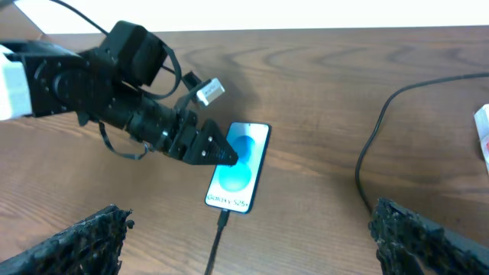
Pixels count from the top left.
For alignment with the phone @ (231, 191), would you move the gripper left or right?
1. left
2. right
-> 1.
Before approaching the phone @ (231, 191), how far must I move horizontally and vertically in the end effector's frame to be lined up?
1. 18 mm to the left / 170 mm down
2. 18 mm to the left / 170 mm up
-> 1.
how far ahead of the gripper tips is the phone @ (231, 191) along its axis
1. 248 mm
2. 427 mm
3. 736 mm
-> 1.
